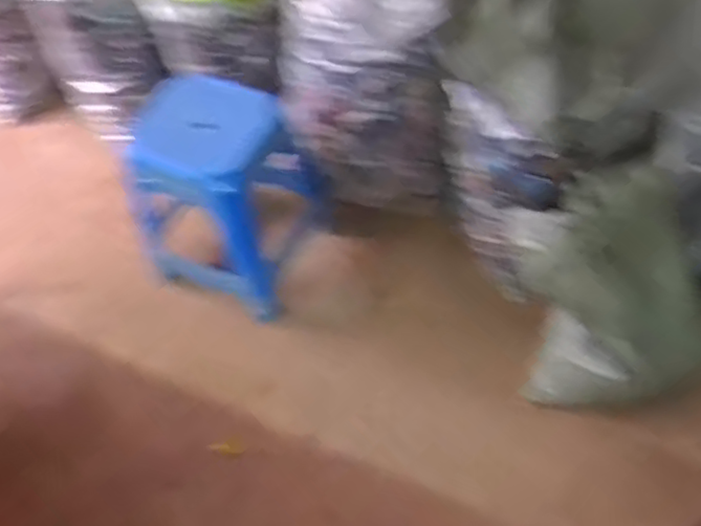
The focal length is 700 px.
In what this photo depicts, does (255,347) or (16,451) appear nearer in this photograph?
(16,451)

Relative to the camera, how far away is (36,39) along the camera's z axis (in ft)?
5.969

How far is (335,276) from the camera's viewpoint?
1663mm

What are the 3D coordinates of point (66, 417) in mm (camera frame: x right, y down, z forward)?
(-574, 313, 1446)

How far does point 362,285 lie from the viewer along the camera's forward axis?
164.4 cm

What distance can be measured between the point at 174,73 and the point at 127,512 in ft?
3.499

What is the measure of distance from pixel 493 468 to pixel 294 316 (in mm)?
572

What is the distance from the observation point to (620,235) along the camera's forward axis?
1.281 m

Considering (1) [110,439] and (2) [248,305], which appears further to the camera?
(2) [248,305]

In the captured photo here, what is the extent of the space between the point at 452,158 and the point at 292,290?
0.488 m

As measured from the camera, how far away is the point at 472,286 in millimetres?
1660

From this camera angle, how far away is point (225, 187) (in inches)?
53.45

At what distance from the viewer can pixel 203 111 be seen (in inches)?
53.02

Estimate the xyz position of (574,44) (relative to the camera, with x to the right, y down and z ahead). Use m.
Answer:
(0.384, -0.374, 1.184)

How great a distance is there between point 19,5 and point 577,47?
4.469 ft

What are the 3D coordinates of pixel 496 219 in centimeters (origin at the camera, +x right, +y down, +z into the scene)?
(33.5, -10.0, 160.0)

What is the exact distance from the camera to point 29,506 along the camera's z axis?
1.354 metres

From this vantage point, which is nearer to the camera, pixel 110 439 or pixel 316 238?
pixel 110 439

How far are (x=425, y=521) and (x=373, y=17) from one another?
3.329ft

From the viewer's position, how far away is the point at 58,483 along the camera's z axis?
4.511ft

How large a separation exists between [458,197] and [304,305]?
1.458 feet
